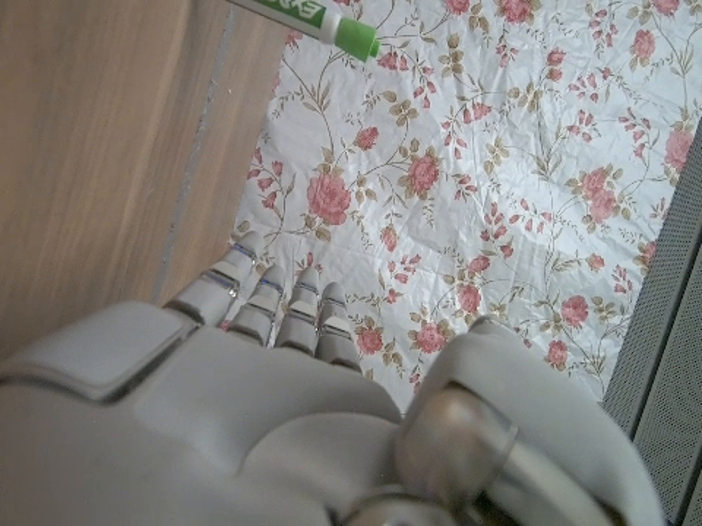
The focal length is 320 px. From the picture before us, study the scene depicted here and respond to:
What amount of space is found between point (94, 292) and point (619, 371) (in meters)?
1.73

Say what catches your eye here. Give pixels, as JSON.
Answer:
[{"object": "green marker", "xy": [302, 13]}]

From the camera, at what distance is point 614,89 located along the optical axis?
0.68 m

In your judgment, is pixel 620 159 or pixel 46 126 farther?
pixel 620 159

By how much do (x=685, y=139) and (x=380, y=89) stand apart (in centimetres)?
63.6

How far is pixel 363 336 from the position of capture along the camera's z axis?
23.55 inches

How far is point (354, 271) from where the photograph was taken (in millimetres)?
585

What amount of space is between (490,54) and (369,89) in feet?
0.77

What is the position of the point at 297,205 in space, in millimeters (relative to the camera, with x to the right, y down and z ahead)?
(-94, -91, 558)

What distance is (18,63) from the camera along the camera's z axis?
3.94 inches

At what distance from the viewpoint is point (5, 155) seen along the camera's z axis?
103 millimetres

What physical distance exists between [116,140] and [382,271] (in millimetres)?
476

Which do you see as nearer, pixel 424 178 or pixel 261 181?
pixel 261 181

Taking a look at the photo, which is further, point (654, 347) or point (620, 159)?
point (654, 347)

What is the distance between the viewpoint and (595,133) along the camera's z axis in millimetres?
677

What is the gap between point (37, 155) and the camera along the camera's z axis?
0.12 m

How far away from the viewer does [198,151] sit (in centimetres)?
28.0

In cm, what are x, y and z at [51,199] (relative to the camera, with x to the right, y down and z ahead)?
(-12.7, -2.5, 12.8)
